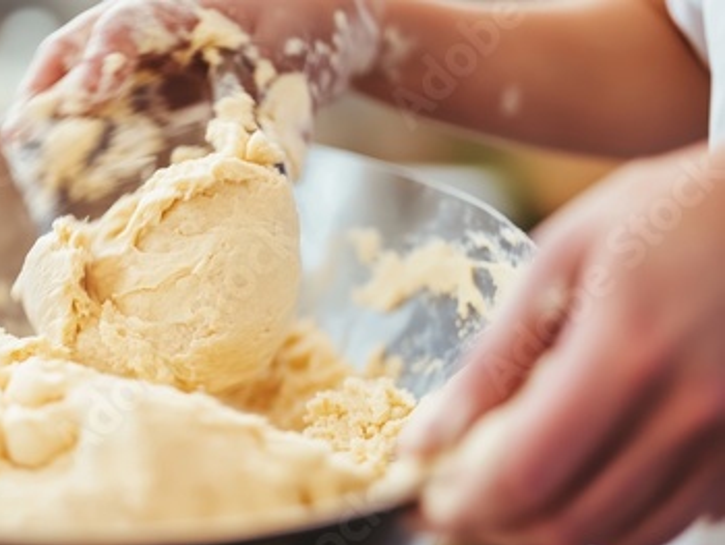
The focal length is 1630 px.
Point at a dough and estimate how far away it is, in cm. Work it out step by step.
Location: (179, 268)
Edge pixels: (63, 347), (291, 193)
Span in pixels = √((291 − 63)² + (347 − 193)²) = 275 px
Physical span ≈ 10.0 cm
Depth = focal length × physical span ÷ span in pixels = 1630 × 10.0 ÷ 275 = 59.3 cm
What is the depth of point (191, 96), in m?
0.627
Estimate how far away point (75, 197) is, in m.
0.610
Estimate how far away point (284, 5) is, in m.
0.639
